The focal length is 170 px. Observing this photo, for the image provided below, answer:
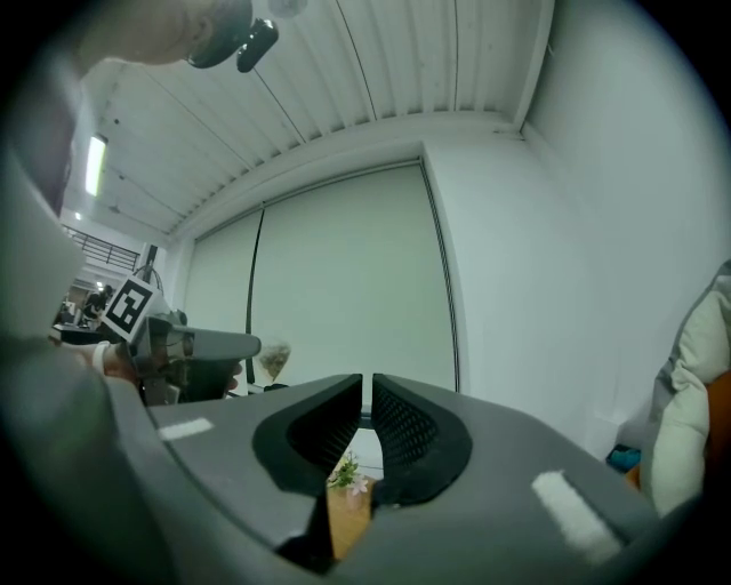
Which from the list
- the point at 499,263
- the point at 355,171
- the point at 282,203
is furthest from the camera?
the point at 282,203

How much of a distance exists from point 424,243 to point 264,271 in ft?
4.663

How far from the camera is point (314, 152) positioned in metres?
1.354

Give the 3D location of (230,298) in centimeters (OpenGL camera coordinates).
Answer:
(-145.5, -11.5, -156.6)

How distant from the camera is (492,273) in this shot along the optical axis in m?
0.823

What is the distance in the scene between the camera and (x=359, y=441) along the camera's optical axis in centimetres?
91.5

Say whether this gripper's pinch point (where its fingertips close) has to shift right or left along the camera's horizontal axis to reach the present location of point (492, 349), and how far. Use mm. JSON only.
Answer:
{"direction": "right", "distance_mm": 661}

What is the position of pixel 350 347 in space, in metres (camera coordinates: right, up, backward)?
(-0.109, -0.407, -1.133)

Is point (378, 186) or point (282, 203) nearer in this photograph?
point (378, 186)

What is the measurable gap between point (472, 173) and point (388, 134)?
2.584 ft

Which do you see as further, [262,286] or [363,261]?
[262,286]

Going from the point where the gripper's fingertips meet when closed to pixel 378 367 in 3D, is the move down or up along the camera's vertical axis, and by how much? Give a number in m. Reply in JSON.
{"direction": "down", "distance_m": 0.461}

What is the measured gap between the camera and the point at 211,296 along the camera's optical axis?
1.683m

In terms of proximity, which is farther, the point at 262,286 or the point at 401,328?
the point at 262,286

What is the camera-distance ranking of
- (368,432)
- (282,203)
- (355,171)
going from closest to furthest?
(368,432) < (355,171) < (282,203)

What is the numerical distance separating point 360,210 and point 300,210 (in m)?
0.625

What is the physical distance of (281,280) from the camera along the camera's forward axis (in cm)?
141.0

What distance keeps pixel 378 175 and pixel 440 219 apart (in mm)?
736

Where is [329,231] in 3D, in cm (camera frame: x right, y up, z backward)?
(-30.6, 47.5, -138.8)

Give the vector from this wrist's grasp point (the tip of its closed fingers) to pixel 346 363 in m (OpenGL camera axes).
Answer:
(-0.125, -0.464, -1.007)

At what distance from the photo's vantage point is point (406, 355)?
40.63 inches

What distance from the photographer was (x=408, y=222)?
1.226m

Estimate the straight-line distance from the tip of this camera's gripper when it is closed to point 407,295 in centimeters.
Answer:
104.4

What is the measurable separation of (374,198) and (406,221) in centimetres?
36.4

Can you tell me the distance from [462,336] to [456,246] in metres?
0.517

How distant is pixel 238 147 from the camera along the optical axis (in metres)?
1.254

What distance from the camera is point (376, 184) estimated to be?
138.1 cm
